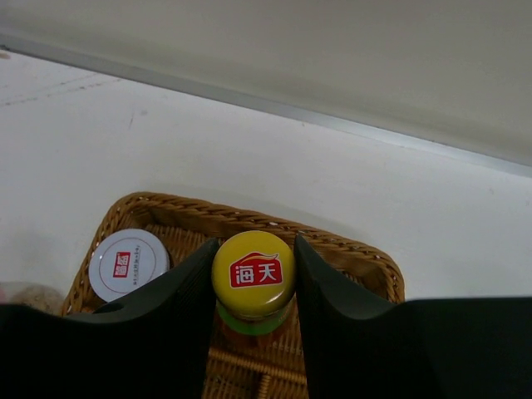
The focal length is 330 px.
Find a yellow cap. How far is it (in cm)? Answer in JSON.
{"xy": [253, 266], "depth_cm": 12.1}
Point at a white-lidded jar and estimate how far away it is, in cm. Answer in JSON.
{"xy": [130, 258], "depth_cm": 26.2}
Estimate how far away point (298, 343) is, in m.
0.32
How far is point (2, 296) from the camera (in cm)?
34.3
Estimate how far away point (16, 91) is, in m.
0.45
